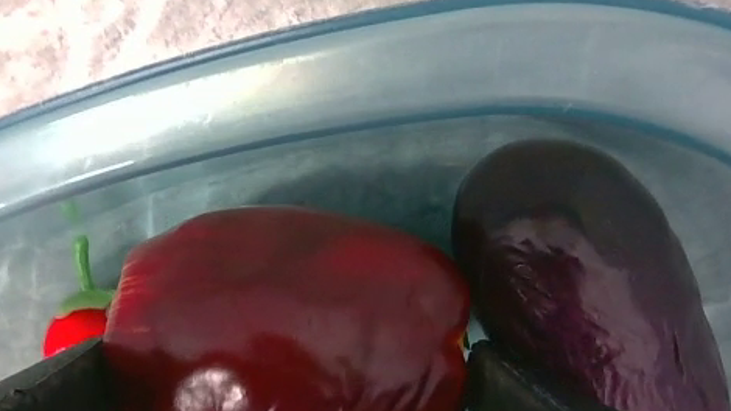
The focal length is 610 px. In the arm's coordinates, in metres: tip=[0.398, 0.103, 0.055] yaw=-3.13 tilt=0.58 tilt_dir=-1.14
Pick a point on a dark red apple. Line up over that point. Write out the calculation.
Dark red apple: pixel (283, 340)
Where the gripper would land: (285, 354)
Offset right in the image ≈ 0.011 m
Offset up in the image ≈ 0.022 m
Image right, in the arm's axes = (cos(yaw), sin(yaw)) = (cos(-3.13), sin(-3.13)) = (-1.000, -0.012)
Image up, in the arm's axes = (-sin(yaw), cos(yaw)) = (0.012, -1.000)
Move = offset right × image right + offset up × image up = 0.011 × (-1.000, -0.012) + 0.022 × (0.012, -1.000) = (-0.011, -0.022) m
Goal = tip + move = (0.398, 0.103) + (-0.011, -0.022) = (0.387, 0.081) m
Distance to move = √((-0.011)² + (-0.022)²) = 0.025 m
Lined up already (within 0.02 m)? 0.025 ≥ 0.02, so no
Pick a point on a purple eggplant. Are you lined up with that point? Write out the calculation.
Purple eggplant: pixel (570, 254)
Where the gripper would land: (285, 354)
Offset right in the image ≈ 0.060 m
Offset up in the image ≈ 0.032 m
Image right, in the arm's axes = (cos(yaw), sin(yaw)) = (cos(-3.13), sin(-3.13)) = (-1.000, -0.012)
Image up, in the arm's axes = (-sin(yaw), cos(yaw)) = (0.012, -1.000)
Move = offset right × image right + offset up × image up = 0.060 × (-1.000, -0.012) + 0.032 × (0.012, -1.000) = (-0.060, -0.033) m
Goal = tip + move = (0.398, 0.103) + (-0.060, -0.033) = (0.338, 0.070) m
Distance to move = √((-0.060)² + (-0.033)²) = 0.068 m
Lined up (within 0.02 m)? 0.068 ≥ 0.02, so no
